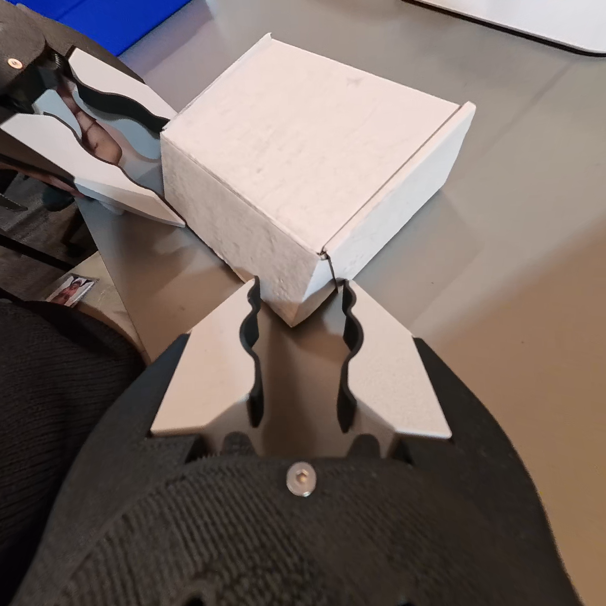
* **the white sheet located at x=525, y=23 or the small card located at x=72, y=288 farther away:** The small card
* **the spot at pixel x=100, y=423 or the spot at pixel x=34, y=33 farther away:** The spot at pixel x=34, y=33
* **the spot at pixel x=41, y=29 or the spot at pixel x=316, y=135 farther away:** The spot at pixel x=41, y=29
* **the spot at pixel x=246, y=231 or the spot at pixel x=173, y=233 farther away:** The spot at pixel x=173, y=233
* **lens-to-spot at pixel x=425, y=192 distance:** 15 cm
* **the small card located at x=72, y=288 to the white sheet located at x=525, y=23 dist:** 53 cm
